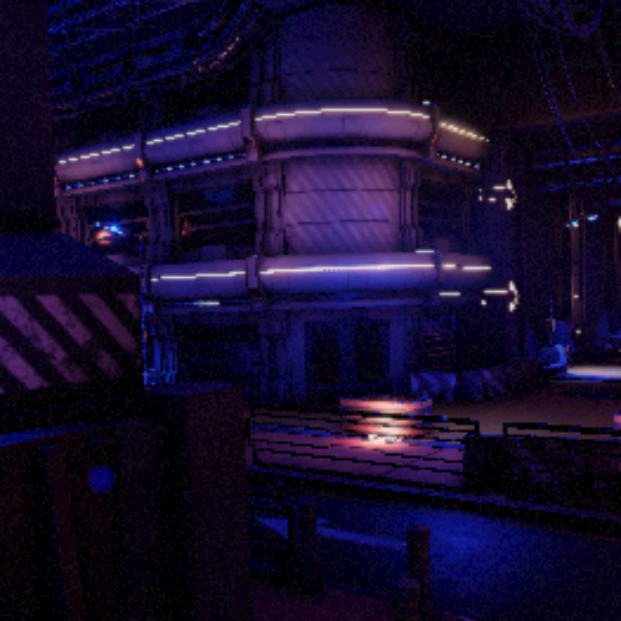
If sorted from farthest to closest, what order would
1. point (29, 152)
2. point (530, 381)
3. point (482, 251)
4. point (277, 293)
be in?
point (482, 251) > point (530, 381) > point (277, 293) > point (29, 152)

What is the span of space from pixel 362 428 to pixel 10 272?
1413 centimetres

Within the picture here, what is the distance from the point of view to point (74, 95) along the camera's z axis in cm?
2472

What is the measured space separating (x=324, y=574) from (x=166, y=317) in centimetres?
1817

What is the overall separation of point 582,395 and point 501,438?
1177cm

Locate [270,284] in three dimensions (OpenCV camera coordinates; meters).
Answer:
(-1.31, -0.78, 23.33)

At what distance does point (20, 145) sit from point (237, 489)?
327 cm

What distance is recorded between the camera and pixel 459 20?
2659 centimetres

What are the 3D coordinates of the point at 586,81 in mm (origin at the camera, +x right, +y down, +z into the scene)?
(9267, -7743, 26544)

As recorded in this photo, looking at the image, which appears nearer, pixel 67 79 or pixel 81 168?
pixel 67 79

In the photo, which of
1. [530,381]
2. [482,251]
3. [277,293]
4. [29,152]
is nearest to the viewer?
[29,152]

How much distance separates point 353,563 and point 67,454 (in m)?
6.22

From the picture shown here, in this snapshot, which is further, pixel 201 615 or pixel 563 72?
pixel 563 72

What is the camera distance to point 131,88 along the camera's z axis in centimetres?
2351

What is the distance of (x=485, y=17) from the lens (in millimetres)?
26508

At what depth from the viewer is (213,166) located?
2473cm

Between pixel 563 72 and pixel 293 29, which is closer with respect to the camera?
pixel 293 29

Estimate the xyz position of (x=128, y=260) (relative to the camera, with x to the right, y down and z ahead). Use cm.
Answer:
(-694, -185, 2816)

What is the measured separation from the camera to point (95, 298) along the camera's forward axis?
5.74 meters

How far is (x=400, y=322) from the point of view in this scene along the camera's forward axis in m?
24.8

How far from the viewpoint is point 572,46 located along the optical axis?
26859mm

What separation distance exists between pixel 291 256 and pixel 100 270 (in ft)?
57.4

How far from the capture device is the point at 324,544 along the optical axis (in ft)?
36.1
